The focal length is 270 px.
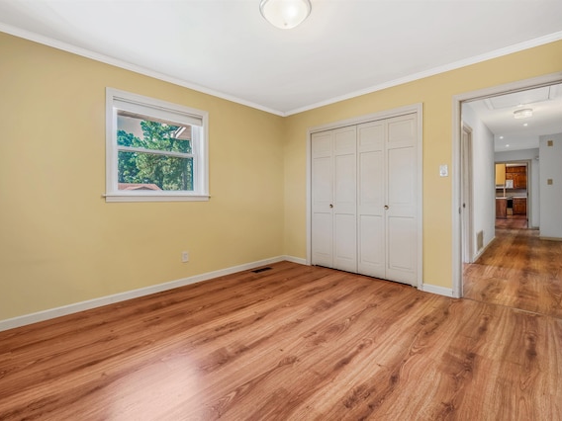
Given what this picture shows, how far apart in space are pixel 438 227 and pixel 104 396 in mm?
3406

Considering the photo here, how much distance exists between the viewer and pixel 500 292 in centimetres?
322

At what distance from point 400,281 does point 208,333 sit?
249 centimetres

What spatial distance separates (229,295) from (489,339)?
8.11 feet

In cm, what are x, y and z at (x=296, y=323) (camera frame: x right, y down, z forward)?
(14, 102, 246)

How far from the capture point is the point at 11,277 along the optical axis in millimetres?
2408

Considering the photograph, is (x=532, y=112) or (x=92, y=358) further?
(x=532, y=112)

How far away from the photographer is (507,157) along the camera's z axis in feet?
30.1

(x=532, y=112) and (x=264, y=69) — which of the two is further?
(x=532, y=112)

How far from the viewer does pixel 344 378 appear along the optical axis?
1699 millimetres

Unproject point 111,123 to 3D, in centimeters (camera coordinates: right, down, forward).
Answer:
(-182, -94, 293)

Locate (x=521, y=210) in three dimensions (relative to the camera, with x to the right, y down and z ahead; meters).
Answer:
(10.78, 0.02, 12.16)

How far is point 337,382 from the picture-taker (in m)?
1.66

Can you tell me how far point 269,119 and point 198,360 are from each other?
3.79 meters

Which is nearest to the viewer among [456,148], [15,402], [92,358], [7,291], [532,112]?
[15,402]

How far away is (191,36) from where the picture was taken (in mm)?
2495

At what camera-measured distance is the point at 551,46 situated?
2507 mm

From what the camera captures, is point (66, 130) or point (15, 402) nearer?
point (15, 402)

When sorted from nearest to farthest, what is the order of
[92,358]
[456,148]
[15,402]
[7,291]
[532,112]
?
[15,402] < [92,358] < [7,291] < [456,148] < [532,112]

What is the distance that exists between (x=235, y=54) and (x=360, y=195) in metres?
2.40

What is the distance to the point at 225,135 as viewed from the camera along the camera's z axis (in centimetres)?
400

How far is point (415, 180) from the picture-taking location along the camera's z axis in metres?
3.39

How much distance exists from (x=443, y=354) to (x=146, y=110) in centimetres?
376
